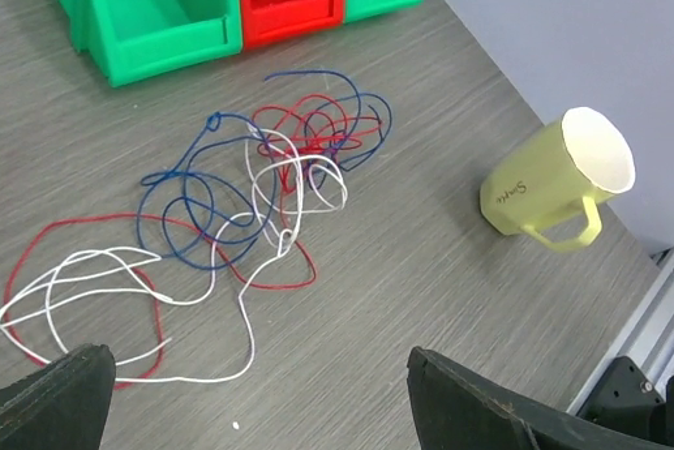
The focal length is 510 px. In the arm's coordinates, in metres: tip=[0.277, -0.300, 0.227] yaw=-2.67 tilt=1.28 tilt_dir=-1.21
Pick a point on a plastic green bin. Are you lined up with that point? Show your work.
Plastic green bin: pixel (146, 13)
Spot straight below the gripper: (150, 440)
Offset right in the picture: about -0.036 m
Offset up in the picture: about 0.352 m
Picture right, in the arm's axes = (cos(yaw), sin(yaw)) = (cos(-2.67), sin(-2.67)) = (-0.891, -0.454)
Picture up, in the arm's axes = (-sin(yaw), cos(yaw)) = (0.454, -0.891)
Move = offset right * picture right + offset up * picture up = -0.036 * (-0.891, -0.454) + 0.352 * (0.454, -0.891) = (0.192, -0.297) m
Goal = tip + move = (0.277, -0.300) + (0.192, -0.297) = (0.469, -0.597) m
Length of the move = sqrt(0.192^2 + (-0.297)^2) = 0.354 m
Lined up (within 0.02 m)? 0.354 >= 0.02, so no
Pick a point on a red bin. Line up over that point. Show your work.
Red bin: pixel (279, 11)
Spot straight below the gripper: (150, 440)
Offset right in the picture: about 0.070 m
Offset up in the picture: about 0.351 m
Picture right, in the arm's axes = (cos(yaw), sin(yaw)) = (cos(-2.67), sin(-2.67)) = (-0.891, -0.454)
Picture up, in the arm's axes = (-sin(yaw), cos(yaw)) = (0.454, -0.891)
Move = offset right * picture right + offset up * picture up = 0.070 * (-0.891, -0.454) + 0.351 * (0.454, -0.891) = (0.097, -0.345) m
Goal = tip + move = (0.277, -0.300) + (0.097, -0.345) = (0.374, -0.645) m
Length of the move = sqrt(0.097^2 + (-0.345)^2) = 0.358 m
Lined up already (within 0.02 m)? 0.358 >= 0.02, so no
